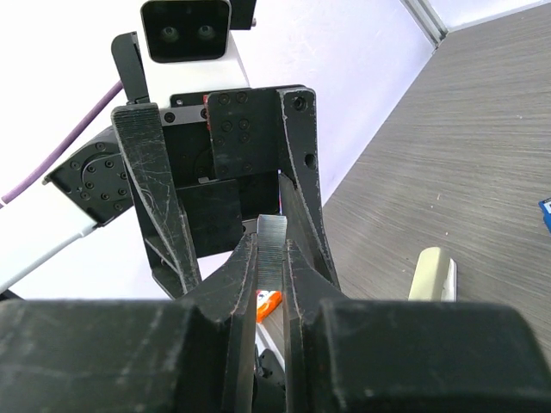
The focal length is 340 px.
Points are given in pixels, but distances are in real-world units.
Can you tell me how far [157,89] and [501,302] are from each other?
364 mm

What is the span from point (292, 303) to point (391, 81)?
76.6 cm

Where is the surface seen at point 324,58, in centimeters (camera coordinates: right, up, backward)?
(9.6, 29.9, -67.8)

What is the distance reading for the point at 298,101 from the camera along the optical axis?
0.613 feet

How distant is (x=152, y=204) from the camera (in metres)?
0.161

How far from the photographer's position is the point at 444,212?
0.449m

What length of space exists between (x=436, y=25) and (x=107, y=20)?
26.01 inches

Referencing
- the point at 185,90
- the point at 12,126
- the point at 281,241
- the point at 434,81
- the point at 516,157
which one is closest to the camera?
the point at 281,241

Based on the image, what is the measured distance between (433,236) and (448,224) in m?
0.023

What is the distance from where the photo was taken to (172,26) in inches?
6.55

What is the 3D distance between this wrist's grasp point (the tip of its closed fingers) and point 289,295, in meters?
0.064

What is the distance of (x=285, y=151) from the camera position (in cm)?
18.9

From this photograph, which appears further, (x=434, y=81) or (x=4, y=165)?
(x=434, y=81)

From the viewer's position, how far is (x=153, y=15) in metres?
0.160

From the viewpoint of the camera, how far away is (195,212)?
199 millimetres

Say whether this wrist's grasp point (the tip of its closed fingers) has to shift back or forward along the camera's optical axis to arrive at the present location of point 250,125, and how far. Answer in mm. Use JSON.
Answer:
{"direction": "forward", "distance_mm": 42}

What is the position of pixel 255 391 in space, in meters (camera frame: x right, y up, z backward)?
(-0.028, -0.240, -0.432)

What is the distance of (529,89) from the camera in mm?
457

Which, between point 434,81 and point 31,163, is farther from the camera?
point 434,81

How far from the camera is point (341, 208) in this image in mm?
639

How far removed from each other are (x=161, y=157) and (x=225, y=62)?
0.069 metres

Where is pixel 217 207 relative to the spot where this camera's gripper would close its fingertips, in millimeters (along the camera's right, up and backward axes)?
(-33, 17, -54)

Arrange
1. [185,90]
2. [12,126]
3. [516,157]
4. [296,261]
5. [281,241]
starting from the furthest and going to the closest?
[12,126] → [516,157] → [185,90] → [281,241] → [296,261]

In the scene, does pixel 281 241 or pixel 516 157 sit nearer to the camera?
pixel 281 241

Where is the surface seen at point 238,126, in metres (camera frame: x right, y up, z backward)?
(-0.022, 0.045, -0.190)

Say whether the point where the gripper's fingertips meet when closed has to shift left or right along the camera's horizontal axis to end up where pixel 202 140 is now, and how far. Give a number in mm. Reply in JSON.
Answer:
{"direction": "left", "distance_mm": 41}

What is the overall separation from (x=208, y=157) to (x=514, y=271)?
33.0cm
